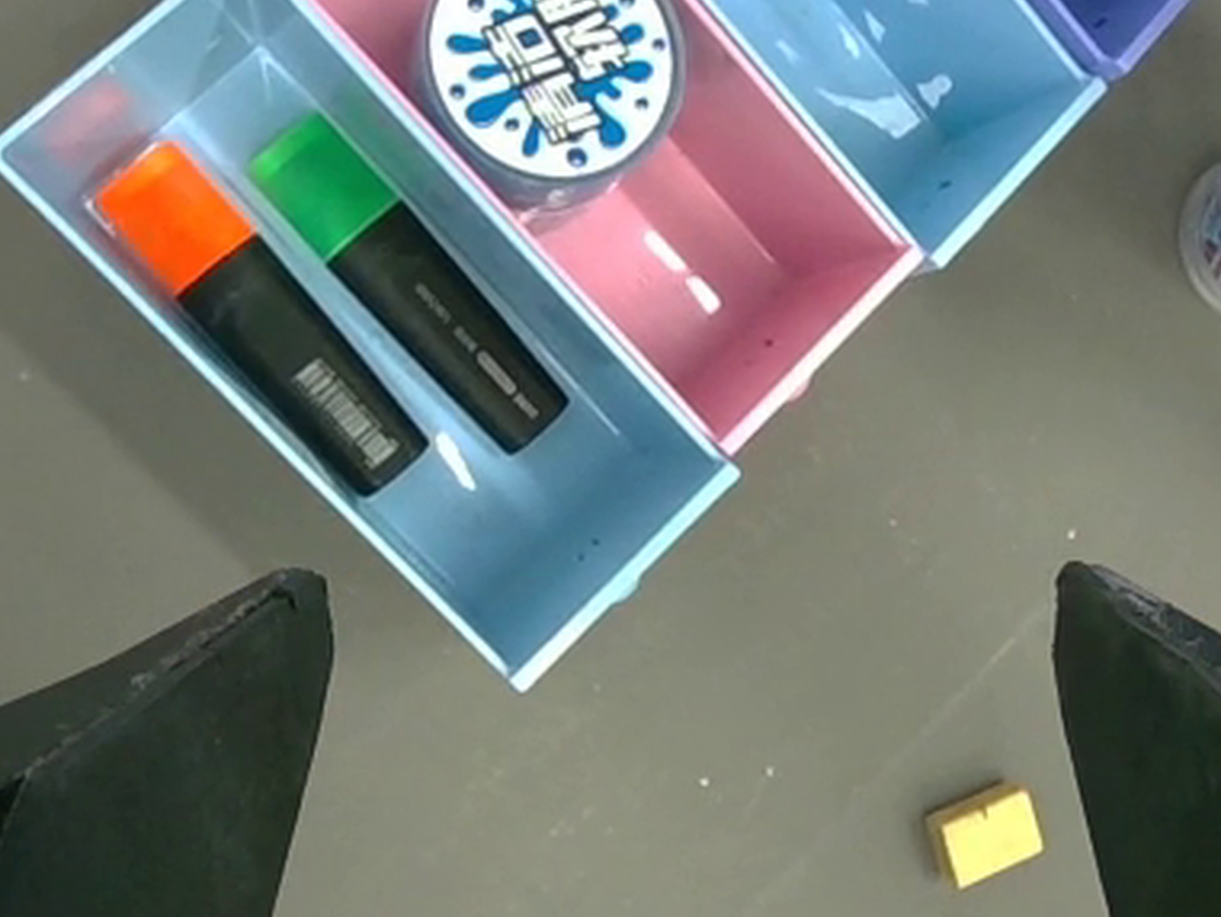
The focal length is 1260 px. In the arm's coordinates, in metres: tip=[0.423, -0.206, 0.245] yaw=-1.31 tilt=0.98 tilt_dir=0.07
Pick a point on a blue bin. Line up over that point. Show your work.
Blue bin: pixel (536, 540)
Where the gripper would land: (485, 562)
Gap right in the picture ≈ 0.014 m
Gap up in the picture ≈ 0.007 m
Picture right, in the arm's axes = (cos(yaw), sin(yaw)) = (cos(-1.31), sin(-1.31)) = (0.258, -0.966)
Picture up, in the arm's axes = (-sin(yaw), cos(yaw)) = (0.966, 0.258)
Move = gap right × picture right + gap up × picture up = 0.014 × (0.258, -0.966) + 0.007 × (0.966, 0.258) = (0.010, -0.012) m
Target = tip + move = (0.423, -0.206) + (0.010, -0.012) = (0.433, -0.218) m
Length of the move = √(0.010² + (-0.012)²) = 0.016 m
Already lined up (within 0.02 m)? 0.016 < 0.02, so yes
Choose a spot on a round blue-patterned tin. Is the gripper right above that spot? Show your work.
Round blue-patterned tin: pixel (556, 75)
Where the gripper would land: (485, 562)
Gap right in the picture ≈ 0.007 m
Gap up in the picture ≈ 0.115 m
Picture right, in the arm's axes = (cos(yaw), sin(yaw)) = (cos(-1.31), sin(-1.31)) = (0.258, -0.966)
Picture up, in the arm's axes = (-sin(yaw), cos(yaw)) = (0.966, 0.258)
Move = gap right × picture right + gap up × picture up = 0.007 × (0.258, -0.966) + 0.115 × (0.966, 0.258) = (0.113, 0.023) m
Target = tip + move = (0.423, -0.206) + (0.113, 0.023) = (0.536, -0.183) m
Length of the move = √(0.113² + 0.023²) = 0.115 m
Lined up (within 0.02 m)? 0.115 ≥ 0.02, so no
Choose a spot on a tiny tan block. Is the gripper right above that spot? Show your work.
Tiny tan block: pixel (985, 835)
Where the gripper would land: (485, 562)
Gap right in the picture ≈ 0.159 m
Gap up in the picture ≈ -0.088 m
Picture right, in the arm's axes = (cos(yaw), sin(yaw)) = (cos(-1.31), sin(-1.31)) = (0.258, -0.966)
Picture up, in the arm's axes = (-sin(yaw), cos(yaw)) = (0.966, 0.258)
Move = gap right × picture right + gap up × picture up = 0.159 × (0.258, -0.966) + (-0.088) × (0.966, 0.258) = (-0.044, -0.176) m
Target = tip + move = (0.423, -0.206) + (-0.044, -0.176) = (0.379, -0.382) m
Length of the move = √((-0.044)² + (-0.176)²) = 0.181 m
Lined up (within 0.02 m)? 0.181 ≥ 0.02, so no
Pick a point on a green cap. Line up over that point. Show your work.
Green cap: pixel (309, 171)
Where the gripper would land: (485, 562)
Gap right in the picture ≈ -0.050 m
Gap up in the picture ≈ 0.103 m
Picture right, in the arm's axes = (cos(yaw), sin(yaw)) = (cos(-1.31), sin(-1.31)) = (0.258, -0.966)
Picture up, in the arm's axes = (-sin(yaw), cos(yaw)) = (0.966, 0.258)
Move = gap right × picture right + gap up × picture up = -0.050 × (0.258, -0.966) + 0.103 × (0.966, 0.258) = (0.087, 0.075) m
Target = tip + move = (0.423, -0.206) + (0.087, 0.075) = (0.510, -0.131) m
Length of the move = √(0.087² + 0.075²) = 0.115 m
Already lined up (within 0.02 m)? 0.115 ≥ 0.02, so no
